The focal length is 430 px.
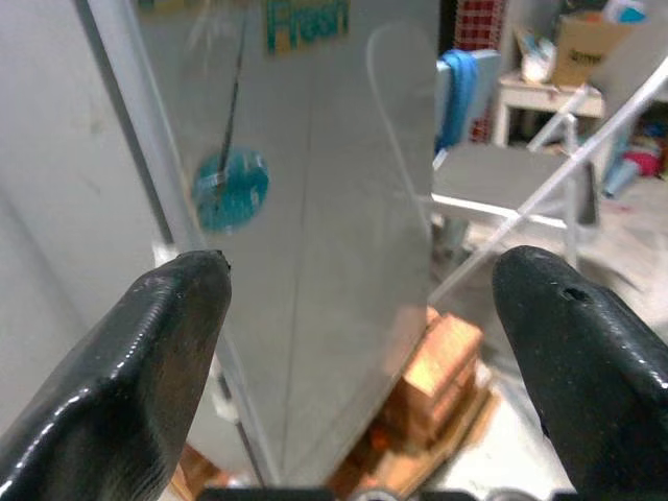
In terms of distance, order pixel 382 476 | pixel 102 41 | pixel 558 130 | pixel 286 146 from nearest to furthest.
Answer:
1. pixel 102 41
2. pixel 286 146
3. pixel 382 476
4. pixel 558 130

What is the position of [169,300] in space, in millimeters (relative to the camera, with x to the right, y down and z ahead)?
(-28, 8, 71)

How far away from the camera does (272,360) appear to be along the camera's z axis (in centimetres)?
44.7

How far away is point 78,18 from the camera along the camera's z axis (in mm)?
255

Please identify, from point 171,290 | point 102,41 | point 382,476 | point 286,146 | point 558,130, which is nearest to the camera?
point 171,290

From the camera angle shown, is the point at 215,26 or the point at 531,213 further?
the point at 531,213

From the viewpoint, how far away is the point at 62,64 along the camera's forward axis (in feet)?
0.95

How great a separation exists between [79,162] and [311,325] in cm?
28.1

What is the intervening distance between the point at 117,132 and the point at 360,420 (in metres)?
0.58

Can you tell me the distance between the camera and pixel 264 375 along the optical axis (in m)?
0.44

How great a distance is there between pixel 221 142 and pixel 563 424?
0.980 ft

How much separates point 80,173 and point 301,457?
1.400 ft

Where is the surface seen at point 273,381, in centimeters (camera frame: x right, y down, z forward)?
(-6.9, 14.2, 46.0)

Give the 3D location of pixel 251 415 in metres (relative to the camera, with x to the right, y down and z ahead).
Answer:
(-0.092, 0.177, 0.453)

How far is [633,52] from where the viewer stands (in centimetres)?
82.9

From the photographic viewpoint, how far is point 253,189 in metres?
0.36

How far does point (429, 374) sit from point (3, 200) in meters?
0.77

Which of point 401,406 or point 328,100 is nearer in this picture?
point 328,100

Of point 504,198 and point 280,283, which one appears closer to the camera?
point 280,283

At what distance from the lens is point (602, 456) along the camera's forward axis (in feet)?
0.21

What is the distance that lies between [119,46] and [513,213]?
2.573 feet

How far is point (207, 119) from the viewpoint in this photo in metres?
0.31

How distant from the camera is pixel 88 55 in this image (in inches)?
10.56
